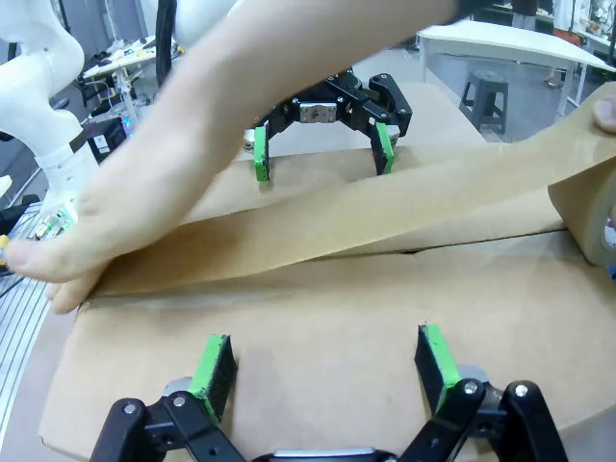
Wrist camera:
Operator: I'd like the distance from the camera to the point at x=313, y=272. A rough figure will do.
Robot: 8 in from the camera.
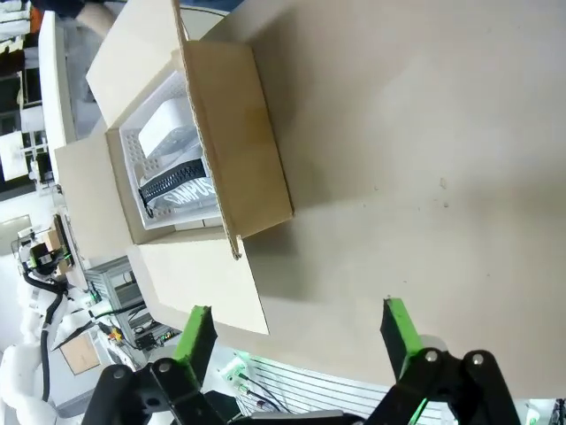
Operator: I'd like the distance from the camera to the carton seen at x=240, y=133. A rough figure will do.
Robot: 15 in from the camera.
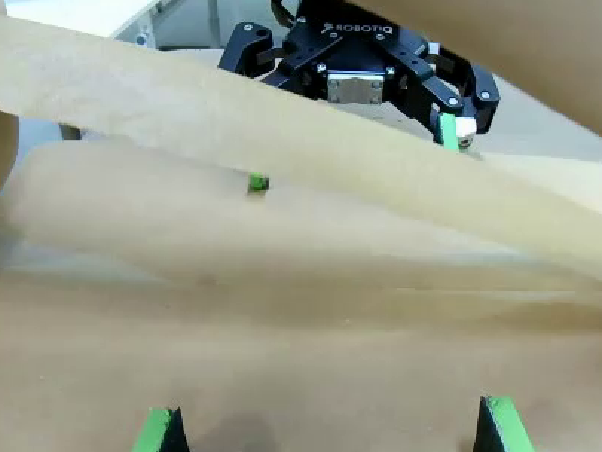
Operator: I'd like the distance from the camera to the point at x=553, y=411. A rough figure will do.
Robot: 6 in from the camera.
